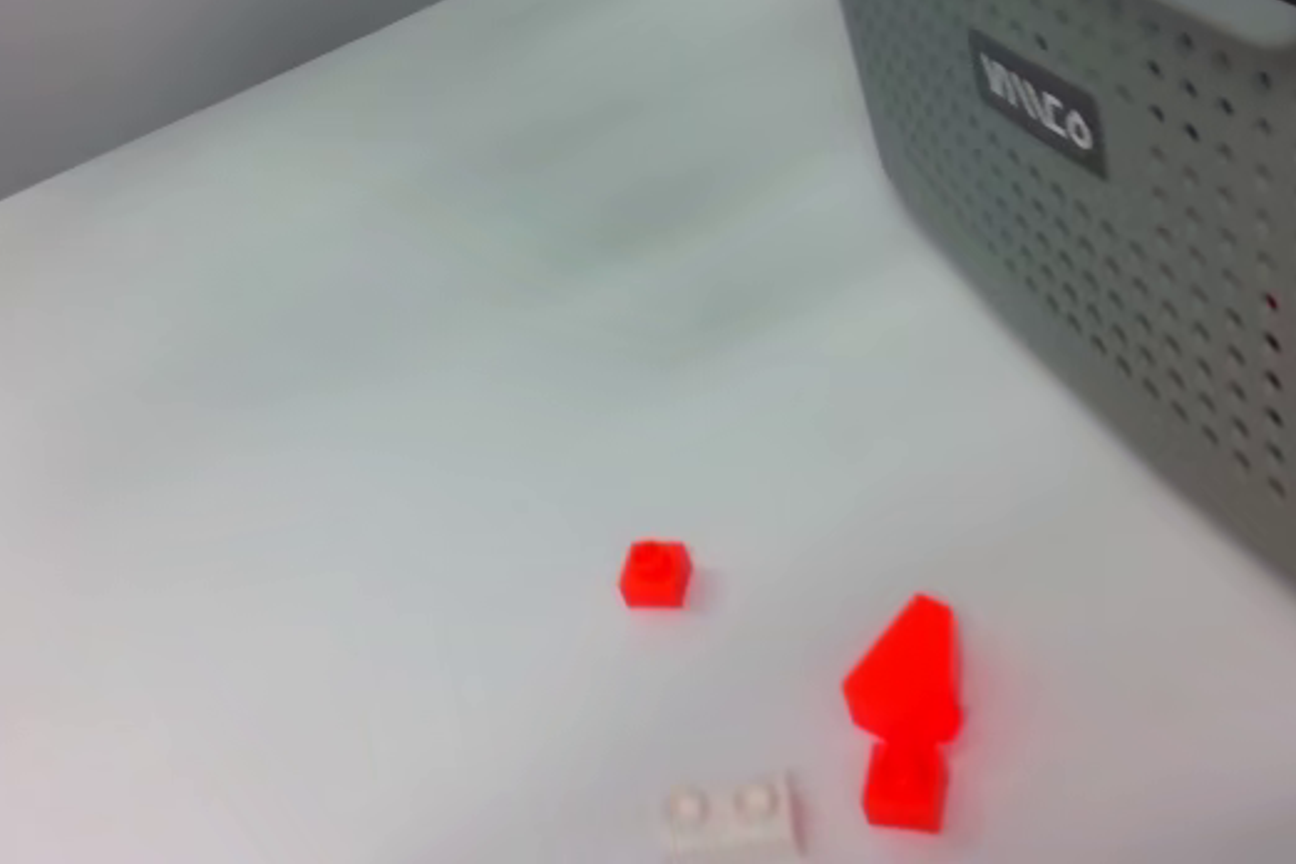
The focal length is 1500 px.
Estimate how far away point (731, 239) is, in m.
0.523
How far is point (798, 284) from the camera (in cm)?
49.2
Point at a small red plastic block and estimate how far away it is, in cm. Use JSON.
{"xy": [656, 572], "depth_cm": 39.8}
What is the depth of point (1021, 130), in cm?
36.2
